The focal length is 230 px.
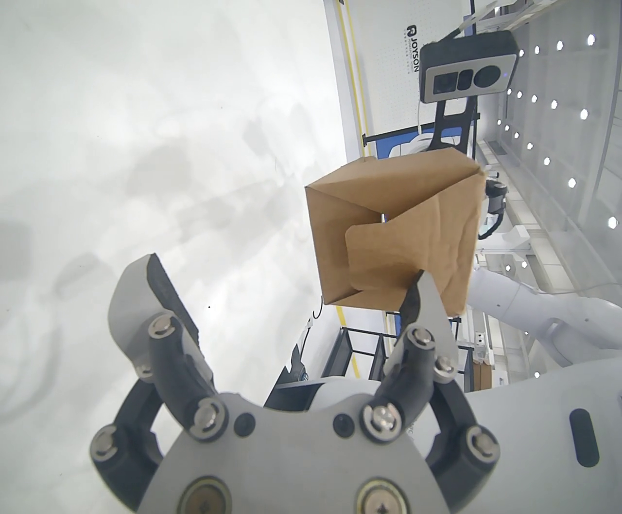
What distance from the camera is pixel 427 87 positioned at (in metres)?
0.18

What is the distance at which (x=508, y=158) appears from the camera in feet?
16.67

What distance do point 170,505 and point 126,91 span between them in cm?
24.8

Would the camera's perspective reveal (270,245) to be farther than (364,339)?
No

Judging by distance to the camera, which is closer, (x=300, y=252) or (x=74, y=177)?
(x=74, y=177)

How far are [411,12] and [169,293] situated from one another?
314.3cm

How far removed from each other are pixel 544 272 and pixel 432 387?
6095 mm

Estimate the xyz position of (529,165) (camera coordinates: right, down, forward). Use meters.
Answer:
(5.063, -2.077, 4.707)

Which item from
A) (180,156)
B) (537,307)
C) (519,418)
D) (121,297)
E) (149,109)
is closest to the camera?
(121,297)

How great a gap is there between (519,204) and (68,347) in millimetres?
7083

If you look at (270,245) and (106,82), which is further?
(270,245)

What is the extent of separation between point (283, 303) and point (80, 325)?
272 millimetres

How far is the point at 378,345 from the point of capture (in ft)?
6.64

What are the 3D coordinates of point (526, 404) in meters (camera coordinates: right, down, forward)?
(0.325, 0.203, 0.299)

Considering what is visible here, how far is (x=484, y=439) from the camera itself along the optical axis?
6.1 centimetres

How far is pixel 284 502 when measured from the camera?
4.5cm

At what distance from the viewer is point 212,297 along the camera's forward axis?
0.26 m

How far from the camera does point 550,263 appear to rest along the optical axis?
13.318ft

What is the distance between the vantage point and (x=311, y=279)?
48.8cm

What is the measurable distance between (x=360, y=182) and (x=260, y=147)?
243mm

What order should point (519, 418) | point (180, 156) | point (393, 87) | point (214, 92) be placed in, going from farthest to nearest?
point (393, 87), point (519, 418), point (214, 92), point (180, 156)

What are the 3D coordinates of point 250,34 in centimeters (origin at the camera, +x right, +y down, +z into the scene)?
(-6.0, -29.4, 28.5)

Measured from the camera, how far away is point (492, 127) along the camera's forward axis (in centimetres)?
509.8
